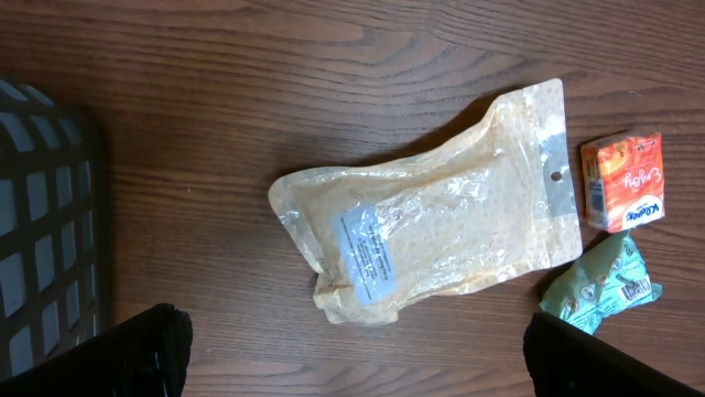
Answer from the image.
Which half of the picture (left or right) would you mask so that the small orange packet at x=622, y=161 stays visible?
Left.
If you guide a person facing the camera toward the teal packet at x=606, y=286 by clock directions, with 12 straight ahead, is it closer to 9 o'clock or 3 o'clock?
9 o'clock.
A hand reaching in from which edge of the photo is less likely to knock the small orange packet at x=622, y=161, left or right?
Left.
